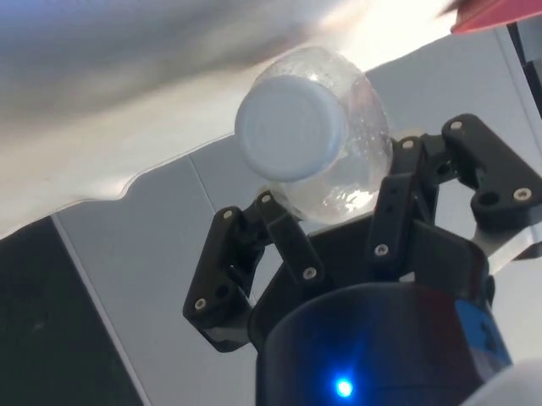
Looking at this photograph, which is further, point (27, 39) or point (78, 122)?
point (78, 122)

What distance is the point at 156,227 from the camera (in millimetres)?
1246

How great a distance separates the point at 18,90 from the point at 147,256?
1.16 meters

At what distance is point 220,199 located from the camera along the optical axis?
3.934 ft

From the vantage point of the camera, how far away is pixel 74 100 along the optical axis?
6.93 inches

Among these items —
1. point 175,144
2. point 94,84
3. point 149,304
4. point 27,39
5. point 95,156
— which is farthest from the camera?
point 149,304

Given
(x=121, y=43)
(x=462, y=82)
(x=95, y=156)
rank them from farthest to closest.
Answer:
(x=462, y=82) > (x=95, y=156) > (x=121, y=43)

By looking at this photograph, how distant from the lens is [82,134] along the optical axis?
244 mm

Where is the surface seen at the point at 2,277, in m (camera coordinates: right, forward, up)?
(-0.575, 1.104, -0.139)

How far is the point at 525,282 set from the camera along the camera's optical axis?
3.582ft

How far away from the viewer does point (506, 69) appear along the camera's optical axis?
1015mm

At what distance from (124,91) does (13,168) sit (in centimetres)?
9.9

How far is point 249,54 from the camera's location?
225mm

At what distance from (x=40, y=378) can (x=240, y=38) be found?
1148 millimetres

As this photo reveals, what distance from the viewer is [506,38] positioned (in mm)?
1004

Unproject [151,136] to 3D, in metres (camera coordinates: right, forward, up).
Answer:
(-0.085, 0.363, 0.053)

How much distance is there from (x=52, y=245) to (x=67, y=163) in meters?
1.01

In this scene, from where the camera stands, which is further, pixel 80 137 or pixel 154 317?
pixel 154 317

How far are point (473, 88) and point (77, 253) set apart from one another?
98.5 centimetres

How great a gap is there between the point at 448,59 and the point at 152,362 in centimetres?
99.2

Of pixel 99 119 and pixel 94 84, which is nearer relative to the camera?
pixel 94 84

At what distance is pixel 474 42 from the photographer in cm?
101.2

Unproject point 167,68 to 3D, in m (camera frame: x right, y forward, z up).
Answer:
(-0.038, 0.186, 0.052)
